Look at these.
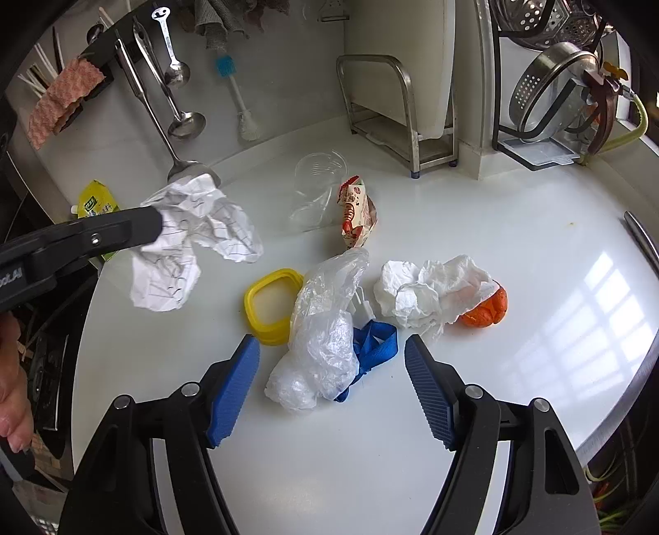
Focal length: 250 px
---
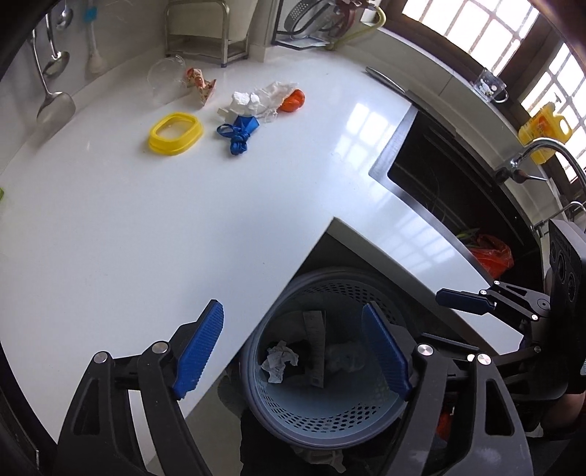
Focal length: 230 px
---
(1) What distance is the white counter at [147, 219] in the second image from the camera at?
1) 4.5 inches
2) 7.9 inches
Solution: 2
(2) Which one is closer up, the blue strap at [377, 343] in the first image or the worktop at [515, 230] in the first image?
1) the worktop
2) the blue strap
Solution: 2
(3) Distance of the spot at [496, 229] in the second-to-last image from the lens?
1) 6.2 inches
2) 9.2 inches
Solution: 2
